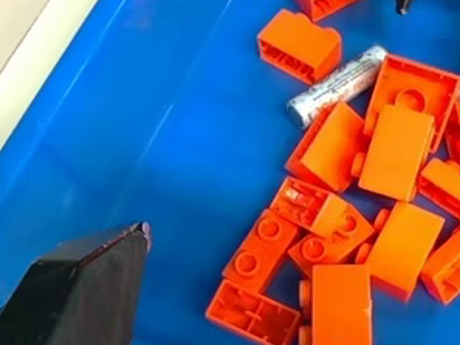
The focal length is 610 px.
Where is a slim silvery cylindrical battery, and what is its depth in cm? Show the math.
Pixel: (357, 73)
Opposite edges: (293, 117), (384, 58)
Apparent size = √((384 - 293)² + (117 - 58)²) = 108 px
True size ≈ 4.4 cm
Distance = focal length × true size / apparent size = 610 × 4.4 / 108 = 24.9 cm
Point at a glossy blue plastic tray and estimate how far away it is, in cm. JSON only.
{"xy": [157, 122], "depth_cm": 25.0}
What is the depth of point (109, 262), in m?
0.08
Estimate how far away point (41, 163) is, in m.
0.19
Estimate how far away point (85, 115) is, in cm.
20.4
